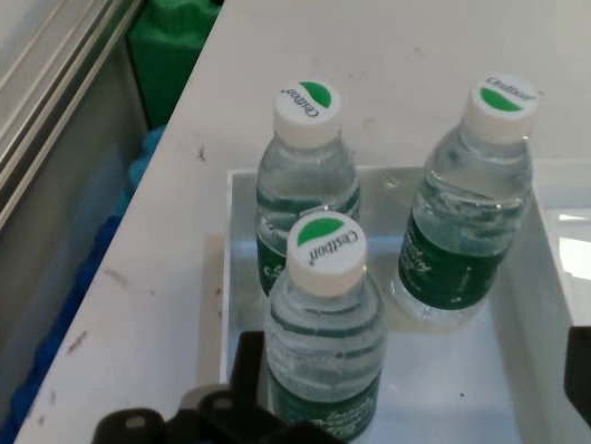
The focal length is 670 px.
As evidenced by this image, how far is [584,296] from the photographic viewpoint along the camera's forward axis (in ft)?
1.272

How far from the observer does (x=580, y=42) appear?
2.085ft

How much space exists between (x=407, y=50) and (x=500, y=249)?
0.313 meters

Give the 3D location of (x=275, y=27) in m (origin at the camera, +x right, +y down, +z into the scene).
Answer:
(-0.019, -0.190, 0.663)

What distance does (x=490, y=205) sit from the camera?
349 mm

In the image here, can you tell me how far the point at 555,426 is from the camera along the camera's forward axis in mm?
399

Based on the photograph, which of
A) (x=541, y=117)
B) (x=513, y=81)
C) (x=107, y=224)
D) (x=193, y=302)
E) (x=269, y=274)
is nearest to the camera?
(x=513, y=81)

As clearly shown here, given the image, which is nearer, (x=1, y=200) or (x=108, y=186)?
(x=1, y=200)

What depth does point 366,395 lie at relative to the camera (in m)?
0.333

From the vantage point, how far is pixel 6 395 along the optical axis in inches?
31.75

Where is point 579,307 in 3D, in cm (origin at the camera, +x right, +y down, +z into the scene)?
(16.0, 4.8, 38.3)

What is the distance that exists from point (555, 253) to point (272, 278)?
166 millimetres

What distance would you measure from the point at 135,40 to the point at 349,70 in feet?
1.119

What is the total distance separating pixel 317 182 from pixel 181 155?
0.245 metres

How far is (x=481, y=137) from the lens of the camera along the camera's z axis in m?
0.329

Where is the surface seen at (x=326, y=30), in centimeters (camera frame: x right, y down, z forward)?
(3.0, -18.5, 65.7)

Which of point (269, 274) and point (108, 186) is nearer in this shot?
point (269, 274)

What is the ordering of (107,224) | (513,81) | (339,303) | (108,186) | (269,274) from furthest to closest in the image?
(108,186), (107,224), (269,274), (513,81), (339,303)

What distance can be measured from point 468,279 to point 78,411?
0.833ft

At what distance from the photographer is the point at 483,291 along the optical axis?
41.5cm

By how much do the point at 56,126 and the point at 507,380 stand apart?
1.519ft

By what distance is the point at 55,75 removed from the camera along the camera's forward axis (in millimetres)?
645

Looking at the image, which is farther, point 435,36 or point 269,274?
point 435,36
